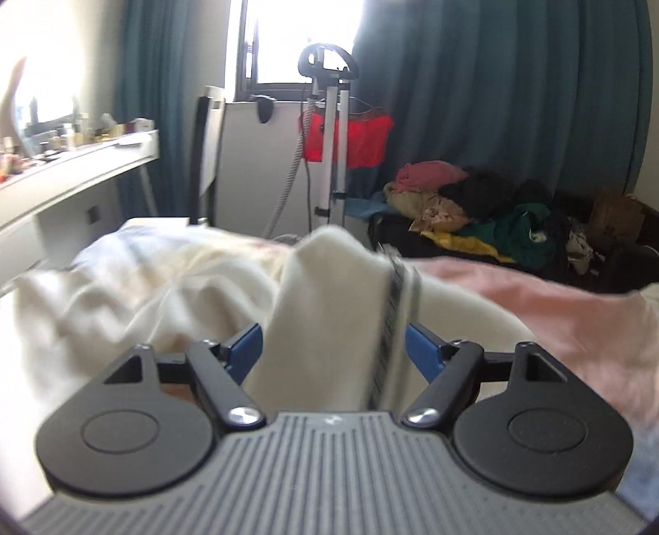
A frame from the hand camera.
nearer of the pink cloth @ (536, 296) and the spot at (238, 93):
The pink cloth @ (536, 296)
est. distance the pink cloth @ (536, 296) to the spot at (467, 112):
1.15 m
camera proximity the spot at (233, 167) vs the spot at (454, 229):
The spot at (454, 229)
sensor-to-spot at (467, 112) distance:
1.24 m
the spot at (108, 89) observed depth:
1.13 m
